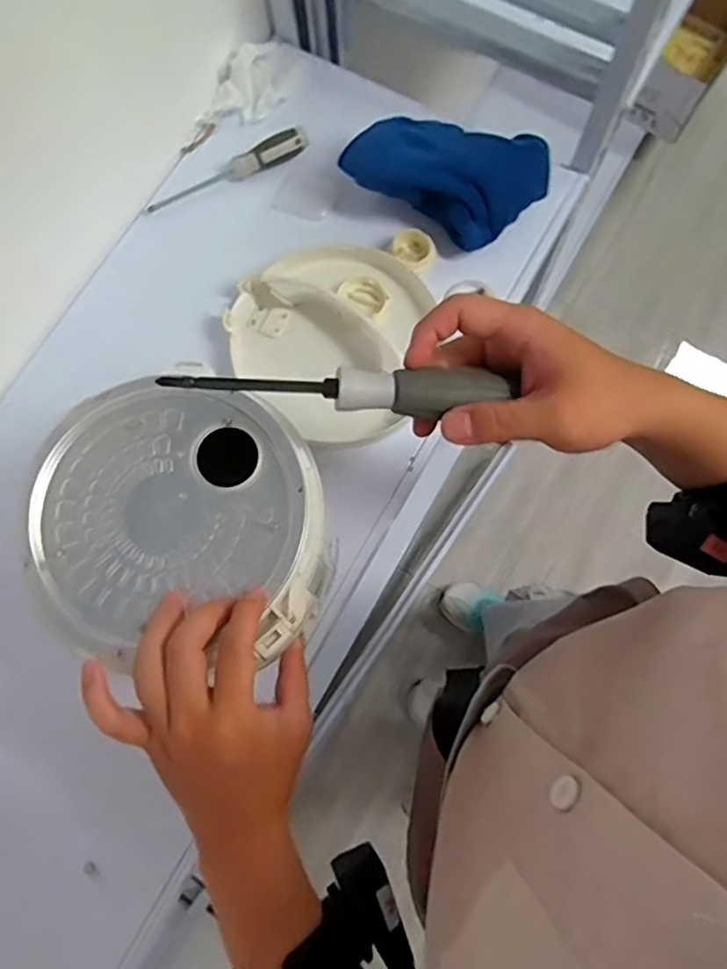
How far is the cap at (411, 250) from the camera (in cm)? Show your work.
Opposite edges: (395, 234), (432, 262)
Actual span across the view ≈ 4.7 cm
Span in pixels = sqrt((432 - 395)^2 + (262 - 234)^2) = 46 px
Focal length ≈ 650 px
Depth = focal length * actual span / span in pixels = 650 * 4.7 / 46 = 66.4 cm
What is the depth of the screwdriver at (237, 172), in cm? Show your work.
Opposite edges: (147, 207), (307, 137)
Actual span across the view ≈ 18.7 cm
Span in pixels = sqrt((307 - 147)^2 + (207 - 137)^2) = 175 px
Depth = focal length * actual span / span in pixels = 650 * 18.7 / 175 = 69.5 cm
